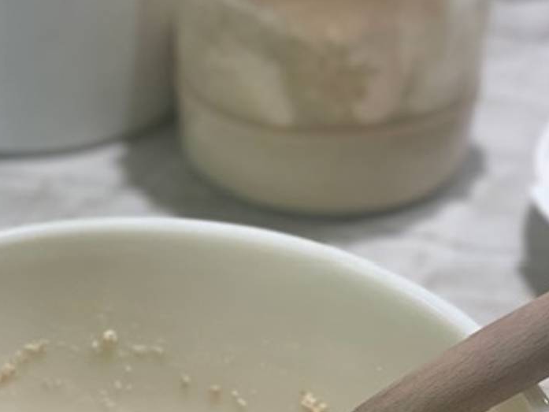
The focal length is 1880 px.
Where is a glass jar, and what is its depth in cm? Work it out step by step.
Pixel: (330, 68)
Edge pixels: (179, 80), (480, 57)
Size in the image = √((480 - 179)² + (80 - 57)²) = 302 px
Actual size ≈ 12.0 cm
Depth = focal length × actual size / size in the image = 1880 × 12.0 / 302 = 74.7 cm
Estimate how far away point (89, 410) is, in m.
0.61
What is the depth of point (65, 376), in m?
0.61
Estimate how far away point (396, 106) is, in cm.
74.5
